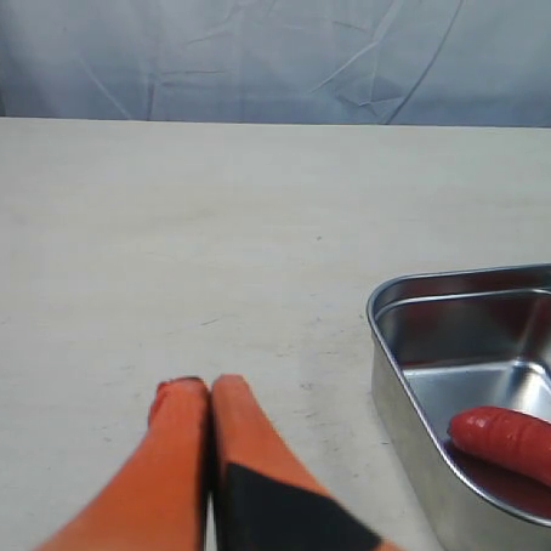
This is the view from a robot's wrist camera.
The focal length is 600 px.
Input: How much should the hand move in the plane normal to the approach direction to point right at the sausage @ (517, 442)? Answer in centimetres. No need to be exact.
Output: right by 15, down by 11
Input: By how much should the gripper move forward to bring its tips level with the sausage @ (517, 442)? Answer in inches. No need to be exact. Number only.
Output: 5
